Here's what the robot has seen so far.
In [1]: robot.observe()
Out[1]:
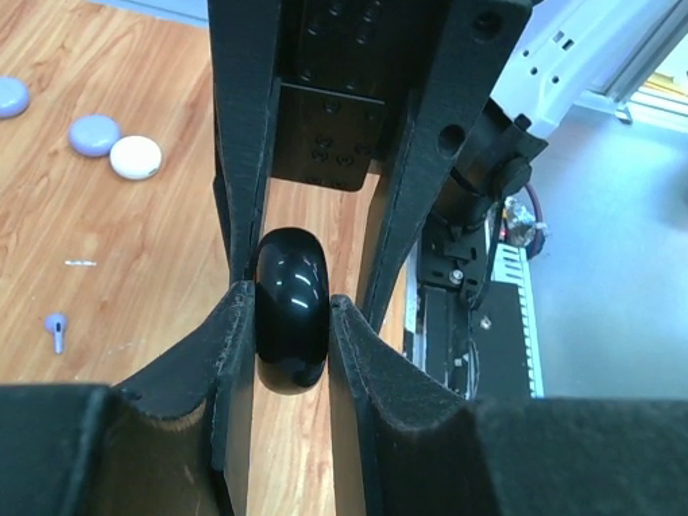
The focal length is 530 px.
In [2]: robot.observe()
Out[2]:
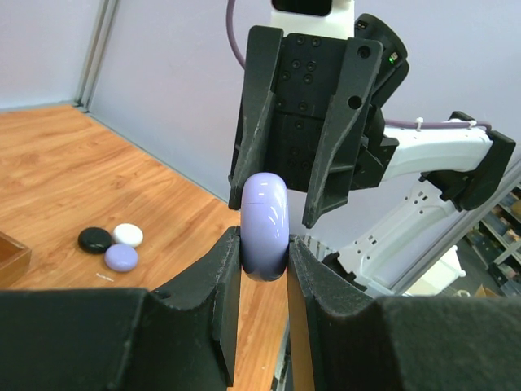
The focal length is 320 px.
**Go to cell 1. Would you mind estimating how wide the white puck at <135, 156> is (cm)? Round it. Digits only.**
5

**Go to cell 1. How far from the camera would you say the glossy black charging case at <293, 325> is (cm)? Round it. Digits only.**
13

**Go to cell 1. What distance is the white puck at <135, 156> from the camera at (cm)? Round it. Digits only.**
52

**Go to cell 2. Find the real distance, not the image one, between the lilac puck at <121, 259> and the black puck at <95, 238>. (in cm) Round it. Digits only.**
5

